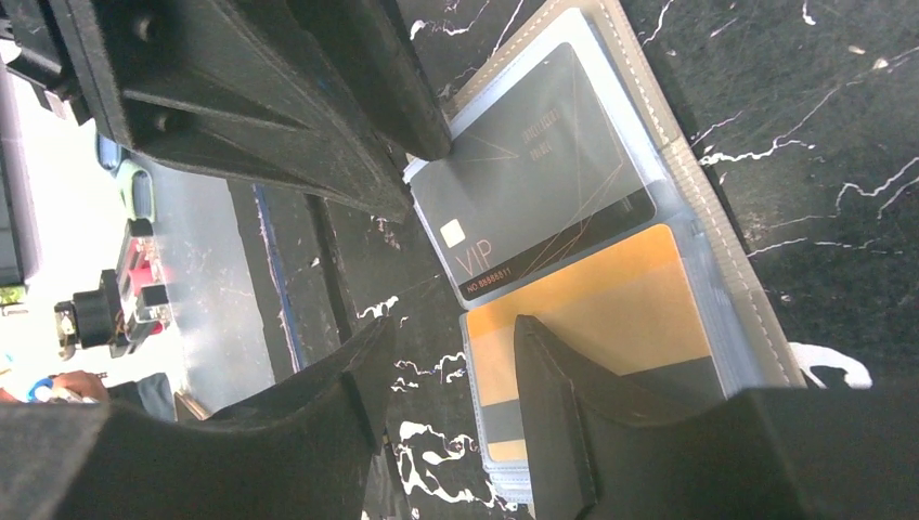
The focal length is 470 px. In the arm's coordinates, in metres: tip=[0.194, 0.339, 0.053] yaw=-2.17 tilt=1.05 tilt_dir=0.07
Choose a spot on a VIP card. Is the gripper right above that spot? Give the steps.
VIP card: pixel (531, 184)
Spot straight below the gripper: (492, 307)
Gap right in the picture ≈ 0.017 m
Gap up in the picture ≈ 0.042 m
Picture right, in the arm's axes = (cos(yaw), sin(yaw)) = (cos(-2.17), sin(-2.17)) = (-0.564, -0.826)
Picture up, in the arm's axes = (-sin(yaw), cos(yaw)) = (0.826, -0.564)
Move = gap right * picture right + gap up * picture up = 0.017 * (-0.564, -0.826) + 0.042 * (0.826, -0.564) = (0.025, -0.038) m
Goal = tip + move = (0.194, 0.339) + (0.025, -0.038) = (0.219, 0.301) m
Distance to move = sqrt(0.025^2 + (-0.038)^2) = 0.045 m
Lined up (within 0.02 m)? 0.045 >= 0.02, so no
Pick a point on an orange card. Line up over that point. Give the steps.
Orange card: pixel (607, 314)
Spot straight below the gripper: (492, 307)
Gap right in the picture ≈ 0.047 m
Gap up in the picture ≈ 0.006 m
Picture right, in the arm's axes = (cos(yaw), sin(yaw)) = (cos(-2.17), sin(-2.17)) = (-0.564, -0.826)
Picture up, in the arm's axes = (-sin(yaw), cos(yaw)) = (0.826, -0.564)
Move = gap right * picture right + gap up * picture up = 0.047 * (-0.564, -0.826) + 0.006 * (0.826, -0.564) = (-0.022, -0.042) m
Goal = tip + move = (0.194, 0.339) + (-0.022, -0.042) = (0.172, 0.297) m
Distance to move = sqrt((-0.022)^2 + (-0.042)^2) = 0.047 m
Lined up already (within 0.02 m)? 0.047 >= 0.02, so no
